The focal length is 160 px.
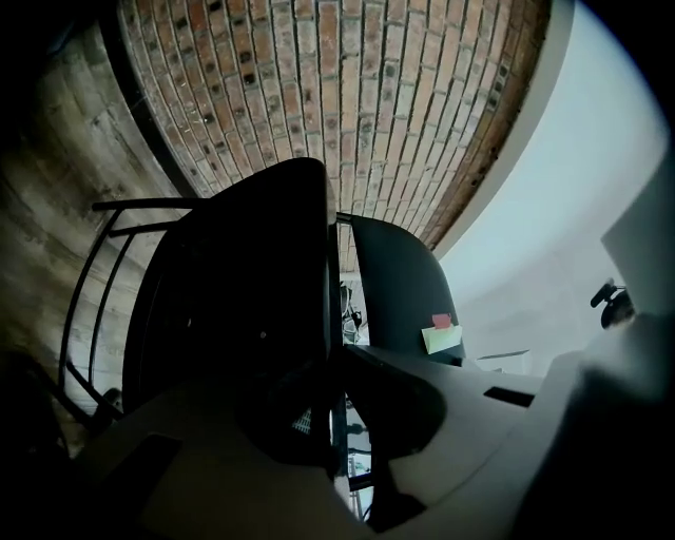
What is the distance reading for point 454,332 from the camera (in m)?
0.209

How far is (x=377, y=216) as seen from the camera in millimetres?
787

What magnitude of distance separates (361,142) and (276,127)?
0.943ft

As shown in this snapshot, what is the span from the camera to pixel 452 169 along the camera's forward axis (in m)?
0.529

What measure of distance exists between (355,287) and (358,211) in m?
0.986

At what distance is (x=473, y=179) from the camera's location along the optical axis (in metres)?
0.557

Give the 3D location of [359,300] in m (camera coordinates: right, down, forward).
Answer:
(0.295, 0.413, 1.984)

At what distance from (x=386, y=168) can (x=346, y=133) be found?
0.209 metres

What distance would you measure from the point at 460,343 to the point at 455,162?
2.300ft

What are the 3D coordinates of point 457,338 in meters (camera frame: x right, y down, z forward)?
(0.195, 0.113, 0.207)

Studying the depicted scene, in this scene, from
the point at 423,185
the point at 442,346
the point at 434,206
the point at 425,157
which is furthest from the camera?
the point at 434,206

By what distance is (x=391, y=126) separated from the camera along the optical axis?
41.0cm

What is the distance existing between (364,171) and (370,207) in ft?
0.640

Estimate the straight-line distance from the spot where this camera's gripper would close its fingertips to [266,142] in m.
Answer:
0.634

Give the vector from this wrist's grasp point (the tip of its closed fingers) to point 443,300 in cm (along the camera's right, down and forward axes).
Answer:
(18.2, 0.4, 13.7)

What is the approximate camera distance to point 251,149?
448 mm

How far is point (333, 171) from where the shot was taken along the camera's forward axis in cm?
56.1

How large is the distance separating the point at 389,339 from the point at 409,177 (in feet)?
2.162

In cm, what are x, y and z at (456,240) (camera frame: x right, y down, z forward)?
(67.5, -15.0, 76.5)

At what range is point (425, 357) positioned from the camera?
196 mm

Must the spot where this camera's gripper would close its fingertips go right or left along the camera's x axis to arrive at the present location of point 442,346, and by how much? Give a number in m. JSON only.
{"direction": "right", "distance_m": 0.155}

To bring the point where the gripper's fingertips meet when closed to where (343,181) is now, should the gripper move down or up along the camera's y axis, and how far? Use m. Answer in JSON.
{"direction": "up", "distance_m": 0.405}

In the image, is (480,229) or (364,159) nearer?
(364,159)

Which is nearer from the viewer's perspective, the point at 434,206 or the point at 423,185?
the point at 423,185

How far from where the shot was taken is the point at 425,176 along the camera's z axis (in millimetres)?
576

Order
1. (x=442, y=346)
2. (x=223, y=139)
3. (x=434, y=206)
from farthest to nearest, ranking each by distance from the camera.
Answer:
(x=434, y=206) > (x=223, y=139) > (x=442, y=346)

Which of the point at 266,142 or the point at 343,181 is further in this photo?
the point at 343,181
